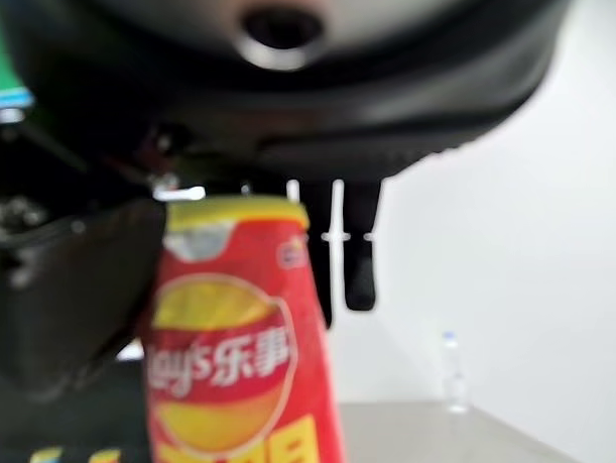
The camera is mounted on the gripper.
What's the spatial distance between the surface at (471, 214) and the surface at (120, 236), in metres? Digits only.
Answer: 0.898
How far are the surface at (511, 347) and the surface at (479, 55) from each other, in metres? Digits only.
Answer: 1.030
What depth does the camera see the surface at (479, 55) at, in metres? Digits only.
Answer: 0.053
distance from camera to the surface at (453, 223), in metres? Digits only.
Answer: 0.823
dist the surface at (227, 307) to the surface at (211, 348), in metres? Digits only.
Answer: 0.012
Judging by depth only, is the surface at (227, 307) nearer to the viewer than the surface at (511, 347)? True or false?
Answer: True.
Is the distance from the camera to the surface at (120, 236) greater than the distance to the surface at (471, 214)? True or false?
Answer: False.
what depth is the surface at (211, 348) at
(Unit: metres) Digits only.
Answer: 0.078
